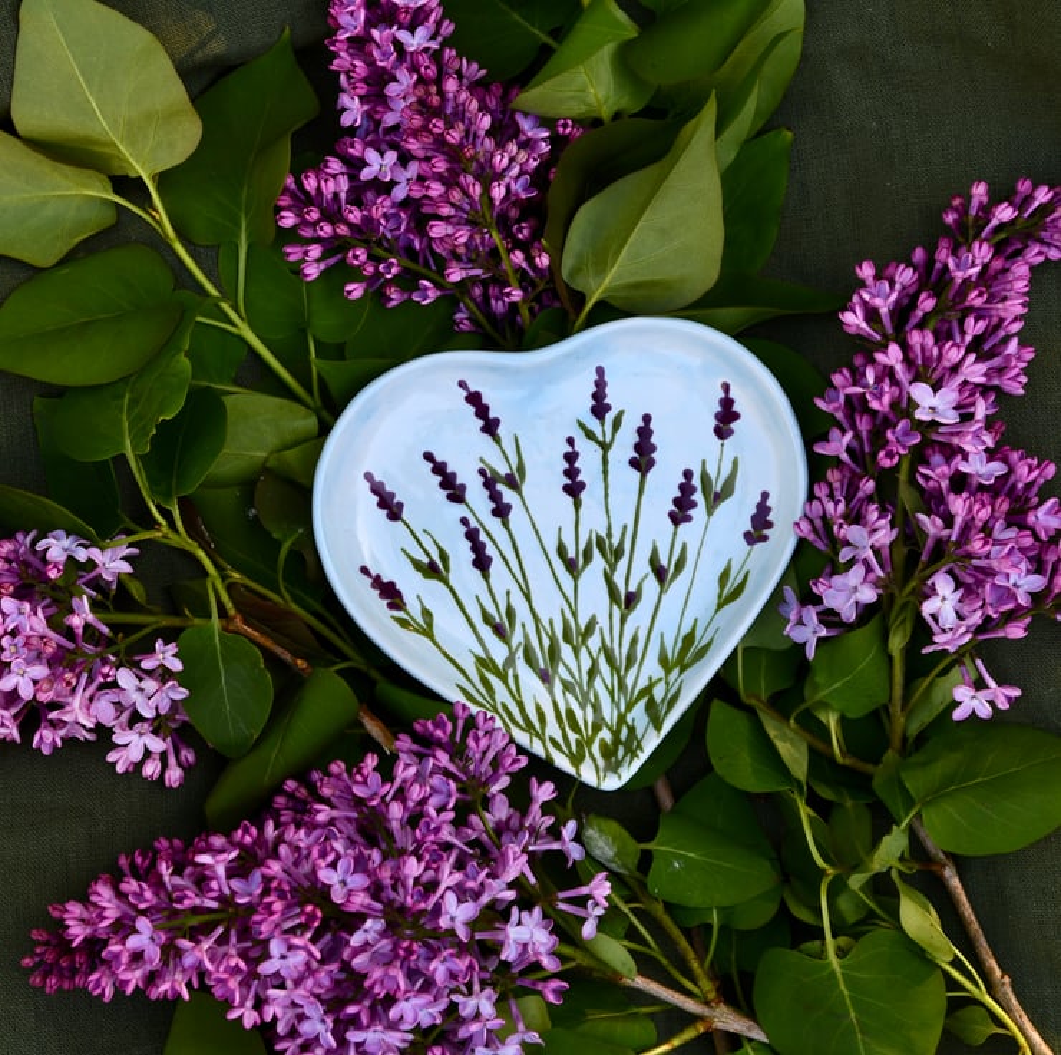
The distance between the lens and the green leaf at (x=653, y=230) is 17.1 inches.
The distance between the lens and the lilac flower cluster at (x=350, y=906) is 15.5 inches.
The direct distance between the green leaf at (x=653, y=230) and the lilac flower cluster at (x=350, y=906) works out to 7.0 inches.
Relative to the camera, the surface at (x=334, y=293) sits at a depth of 18.0 inches.
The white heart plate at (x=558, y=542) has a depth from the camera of 18.0 inches.
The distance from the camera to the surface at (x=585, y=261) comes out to 17.5 inches.
